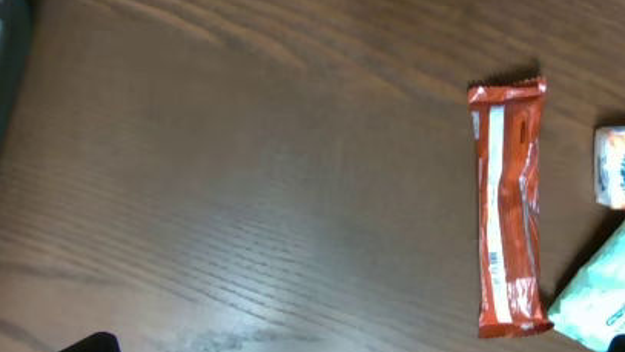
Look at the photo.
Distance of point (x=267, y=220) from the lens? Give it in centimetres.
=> 36.1 cm
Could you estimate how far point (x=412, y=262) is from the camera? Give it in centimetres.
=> 35.5 cm
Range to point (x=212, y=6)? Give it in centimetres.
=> 35.4 cm
